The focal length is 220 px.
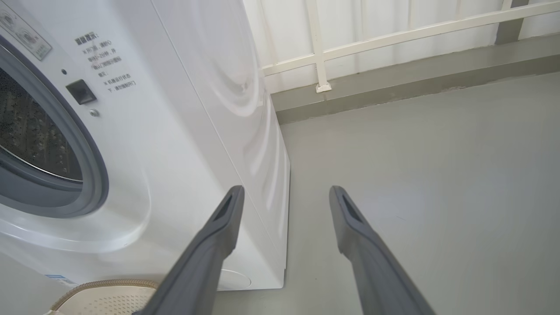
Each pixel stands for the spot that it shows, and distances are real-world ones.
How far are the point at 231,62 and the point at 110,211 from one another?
0.303 meters

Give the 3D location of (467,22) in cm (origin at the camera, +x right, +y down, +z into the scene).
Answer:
(73.7, -52.9, 80.9)

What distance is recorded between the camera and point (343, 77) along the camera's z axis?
1069 millimetres

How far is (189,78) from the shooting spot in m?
0.221

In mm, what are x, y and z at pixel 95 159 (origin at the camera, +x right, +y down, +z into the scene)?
(-229, 4, 259)

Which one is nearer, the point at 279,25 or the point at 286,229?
the point at 286,229

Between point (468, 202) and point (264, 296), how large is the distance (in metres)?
0.504

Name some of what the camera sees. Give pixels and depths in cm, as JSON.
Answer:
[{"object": "white railing", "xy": [316, 48], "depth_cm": 88.2}]

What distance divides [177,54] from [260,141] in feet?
0.796

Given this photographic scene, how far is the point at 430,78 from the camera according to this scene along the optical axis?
84.5 centimetres

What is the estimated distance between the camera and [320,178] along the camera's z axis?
677 millimetres

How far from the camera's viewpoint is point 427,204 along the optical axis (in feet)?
1.667

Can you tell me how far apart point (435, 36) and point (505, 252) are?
943mm

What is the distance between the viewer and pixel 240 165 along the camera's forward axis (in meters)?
0.317

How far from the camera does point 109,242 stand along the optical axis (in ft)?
1.214

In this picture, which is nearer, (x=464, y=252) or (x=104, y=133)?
(x=104, y=133)

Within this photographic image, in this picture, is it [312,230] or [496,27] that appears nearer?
[312,230]

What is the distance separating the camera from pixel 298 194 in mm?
651
